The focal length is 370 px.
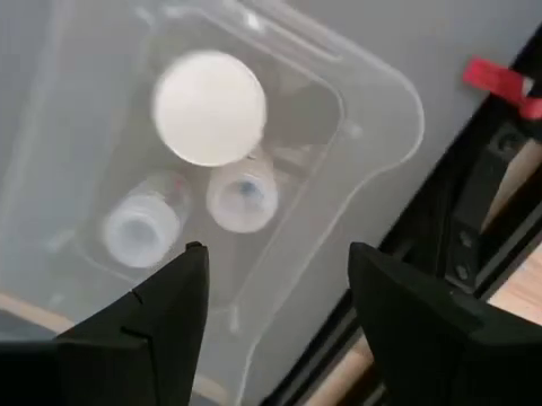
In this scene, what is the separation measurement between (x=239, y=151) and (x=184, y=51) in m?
0.087

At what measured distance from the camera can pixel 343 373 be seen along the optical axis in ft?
0.901

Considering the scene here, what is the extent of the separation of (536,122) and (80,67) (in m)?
0.248

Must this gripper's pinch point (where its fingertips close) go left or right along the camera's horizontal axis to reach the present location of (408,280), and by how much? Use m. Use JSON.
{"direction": "right", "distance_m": 0.025}

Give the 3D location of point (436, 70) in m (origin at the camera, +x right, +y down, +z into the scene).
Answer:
(0.090, -0.073, 0.205)

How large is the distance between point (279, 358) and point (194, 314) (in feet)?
0.697

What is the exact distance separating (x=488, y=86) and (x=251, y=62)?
5.02 inches

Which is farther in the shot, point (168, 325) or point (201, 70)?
point (201, 70)

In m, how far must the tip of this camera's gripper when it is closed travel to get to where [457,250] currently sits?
0.116

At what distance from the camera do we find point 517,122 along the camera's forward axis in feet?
0.638

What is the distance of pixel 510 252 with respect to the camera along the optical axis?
22.8 cm

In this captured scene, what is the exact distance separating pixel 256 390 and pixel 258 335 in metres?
0.056

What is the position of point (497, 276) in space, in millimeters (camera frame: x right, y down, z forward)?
(139, 45, 232)

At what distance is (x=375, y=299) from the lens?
0.090 m

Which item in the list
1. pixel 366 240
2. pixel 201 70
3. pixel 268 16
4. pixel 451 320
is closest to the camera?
pixel 451 320

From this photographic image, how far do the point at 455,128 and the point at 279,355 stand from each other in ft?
0.642

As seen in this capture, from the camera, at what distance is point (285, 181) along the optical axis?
0.746 ft

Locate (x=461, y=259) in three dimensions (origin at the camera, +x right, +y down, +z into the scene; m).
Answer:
(0.094, 0.028, 0.186)

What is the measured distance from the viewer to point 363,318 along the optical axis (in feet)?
0.324

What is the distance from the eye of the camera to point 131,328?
0.061 meters

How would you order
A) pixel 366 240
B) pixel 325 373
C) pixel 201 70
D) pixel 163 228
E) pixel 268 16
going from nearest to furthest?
1. pixel 201 70
2. pixel 163 228
3. pixel 268 16
4. pixel 366 240
5. pixel 325 373

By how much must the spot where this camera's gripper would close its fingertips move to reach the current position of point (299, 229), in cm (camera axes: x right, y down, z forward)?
(1.3, -0.1, 12.9)

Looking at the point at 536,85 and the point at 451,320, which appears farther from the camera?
the point at 536,85

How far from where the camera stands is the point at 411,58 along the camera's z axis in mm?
203

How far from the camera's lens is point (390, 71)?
0.205 metres

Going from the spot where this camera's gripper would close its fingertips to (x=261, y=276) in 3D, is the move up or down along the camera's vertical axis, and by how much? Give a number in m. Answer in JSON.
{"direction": "down", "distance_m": 0.033}

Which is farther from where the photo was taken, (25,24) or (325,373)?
(325,373)
